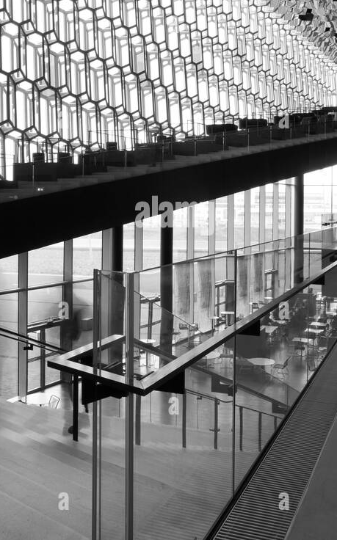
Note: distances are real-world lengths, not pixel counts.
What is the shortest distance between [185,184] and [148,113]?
24.8ft

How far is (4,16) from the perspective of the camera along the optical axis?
1324 centimetres

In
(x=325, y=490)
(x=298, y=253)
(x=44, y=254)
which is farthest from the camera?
(x=44, y=254)

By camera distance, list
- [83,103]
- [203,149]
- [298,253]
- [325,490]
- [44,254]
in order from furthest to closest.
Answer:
[44,254]
[83,103]
[203,149]
[298,253]
[325,490]

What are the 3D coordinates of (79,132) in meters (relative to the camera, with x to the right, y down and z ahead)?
(-2.14, -3.32, 15.92)

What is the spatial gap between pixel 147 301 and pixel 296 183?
2839 centimetres

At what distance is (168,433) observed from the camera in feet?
8.34

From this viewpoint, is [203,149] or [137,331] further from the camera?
[203,149]

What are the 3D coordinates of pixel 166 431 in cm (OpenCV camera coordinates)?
(-1, 61, 253)

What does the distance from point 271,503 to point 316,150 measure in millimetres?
17975

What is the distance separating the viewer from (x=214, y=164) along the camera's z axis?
44.2 feet

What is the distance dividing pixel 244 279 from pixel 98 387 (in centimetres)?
135

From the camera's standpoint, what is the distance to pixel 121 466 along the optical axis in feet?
7.56

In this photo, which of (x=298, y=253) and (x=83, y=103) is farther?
(x=83, y=103)

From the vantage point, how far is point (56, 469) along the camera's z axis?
5155 mm

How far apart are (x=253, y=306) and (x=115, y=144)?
862 centimetres

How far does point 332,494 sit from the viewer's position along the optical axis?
2844 millimetres

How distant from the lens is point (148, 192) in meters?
11.3

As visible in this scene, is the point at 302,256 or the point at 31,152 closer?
the point at 302,256

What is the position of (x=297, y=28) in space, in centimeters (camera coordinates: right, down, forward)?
(648, -1213, 3287)

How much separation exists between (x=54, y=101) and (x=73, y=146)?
4059 mm

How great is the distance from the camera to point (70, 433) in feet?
23.8

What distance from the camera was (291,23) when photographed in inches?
1256
